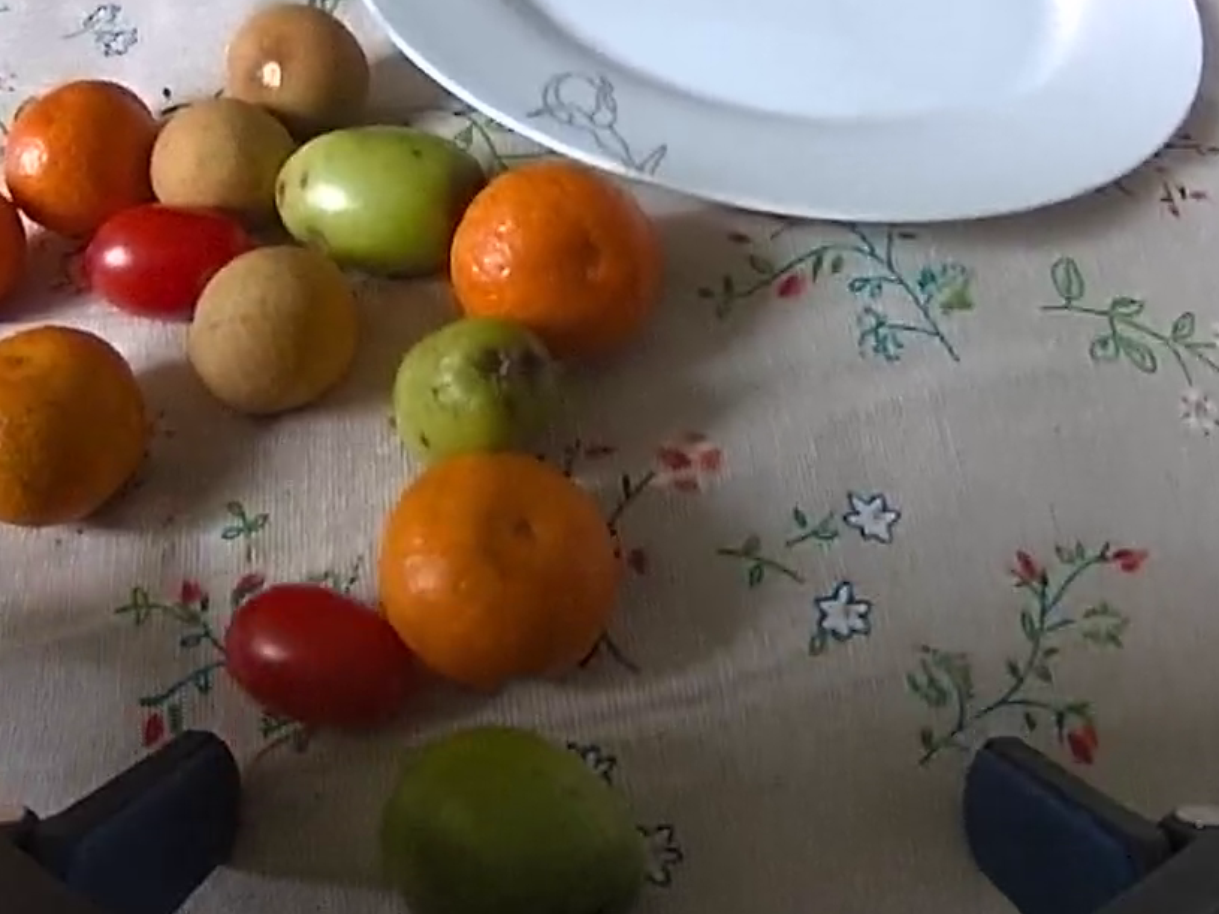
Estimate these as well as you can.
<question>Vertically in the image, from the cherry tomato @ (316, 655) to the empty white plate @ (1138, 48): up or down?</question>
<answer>up</answer>
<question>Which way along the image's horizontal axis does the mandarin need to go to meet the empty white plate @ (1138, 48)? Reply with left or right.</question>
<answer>right</answer>
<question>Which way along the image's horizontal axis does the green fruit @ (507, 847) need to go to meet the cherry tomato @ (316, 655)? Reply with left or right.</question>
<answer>left</answer>
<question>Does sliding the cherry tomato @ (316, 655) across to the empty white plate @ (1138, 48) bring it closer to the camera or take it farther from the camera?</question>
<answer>farther</answer>
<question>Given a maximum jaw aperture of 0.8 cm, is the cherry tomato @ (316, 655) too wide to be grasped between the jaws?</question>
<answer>yes</answer>
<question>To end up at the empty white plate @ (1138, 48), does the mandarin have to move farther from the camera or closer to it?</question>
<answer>farther</answer>
